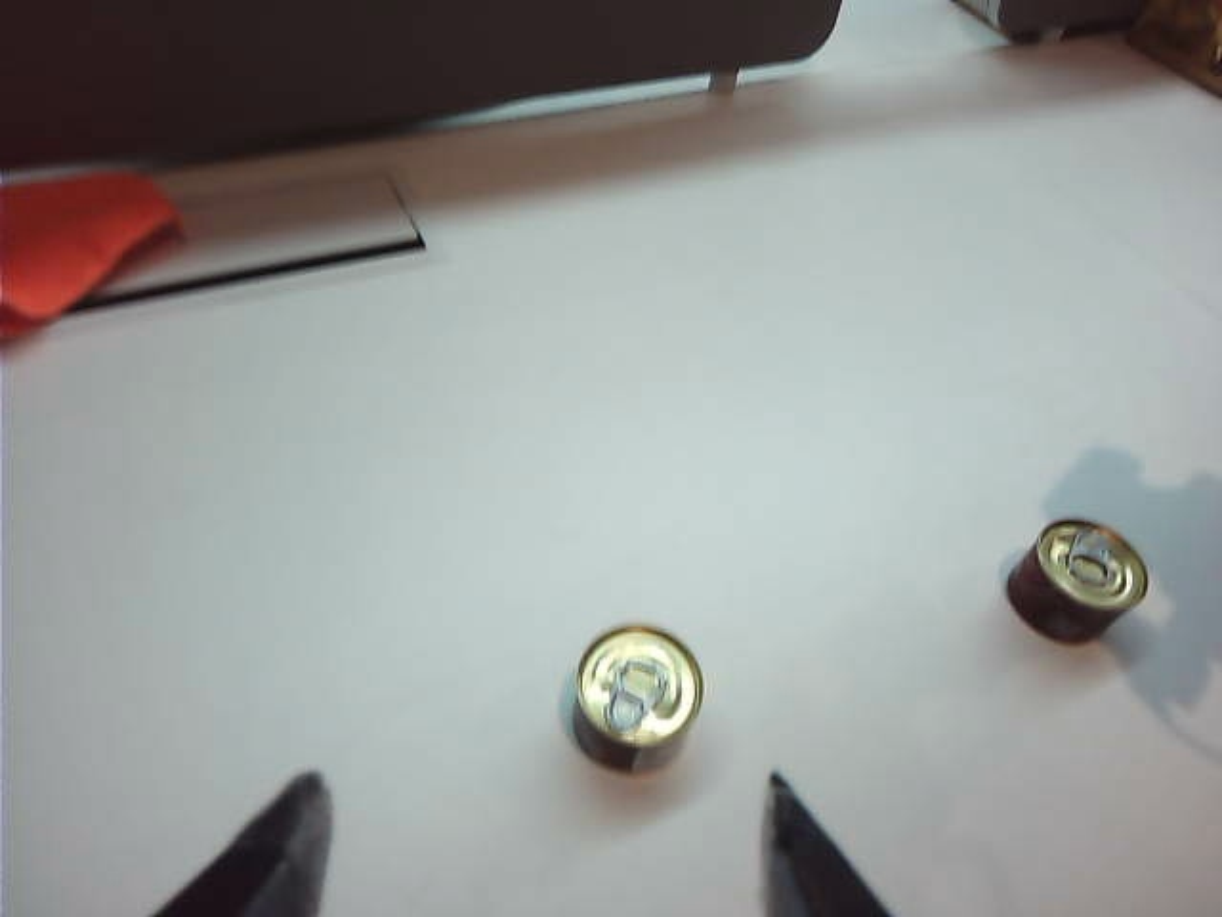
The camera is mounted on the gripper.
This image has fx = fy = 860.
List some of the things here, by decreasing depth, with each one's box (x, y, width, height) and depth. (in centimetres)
1. black monitor: [0, 0, 840, 166]; 52.9 cm
2. red cloth: [0, 172, 179, 168]; 52.7 cm
3. small tin can: [1008, 520, 140, 124]; 42.4 cm
4. small tin can: [573, 625, 132, 147]; 35.2 cm

